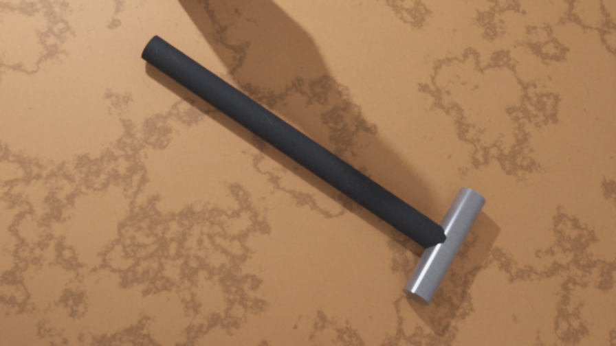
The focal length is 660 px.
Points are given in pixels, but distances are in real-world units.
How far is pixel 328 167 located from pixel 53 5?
0.284 meters

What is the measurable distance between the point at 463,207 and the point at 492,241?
53mm

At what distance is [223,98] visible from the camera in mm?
576

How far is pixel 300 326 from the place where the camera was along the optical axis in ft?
1.867

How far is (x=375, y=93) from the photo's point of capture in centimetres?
63.2

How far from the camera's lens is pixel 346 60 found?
63.4cm

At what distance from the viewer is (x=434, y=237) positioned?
0.584 m

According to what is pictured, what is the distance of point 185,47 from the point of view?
605 mm

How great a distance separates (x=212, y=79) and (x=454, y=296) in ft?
0.957

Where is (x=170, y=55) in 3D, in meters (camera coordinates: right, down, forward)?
(-0.119, -0.102, 0.574)

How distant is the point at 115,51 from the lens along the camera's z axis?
0.592 meters

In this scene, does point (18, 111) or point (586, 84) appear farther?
point (586, 84)

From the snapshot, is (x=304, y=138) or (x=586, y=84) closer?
(x=304, y=138)

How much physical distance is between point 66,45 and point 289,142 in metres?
0.215

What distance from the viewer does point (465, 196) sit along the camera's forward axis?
59.9 cm

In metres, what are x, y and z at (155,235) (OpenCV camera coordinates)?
(-0.130, 0.053, 0.563)

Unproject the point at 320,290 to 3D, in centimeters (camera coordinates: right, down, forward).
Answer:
(1.1, 10.3, 57.9)

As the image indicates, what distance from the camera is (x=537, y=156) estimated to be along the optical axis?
0.650 m

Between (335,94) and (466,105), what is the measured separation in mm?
131

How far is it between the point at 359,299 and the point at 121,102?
0.272m
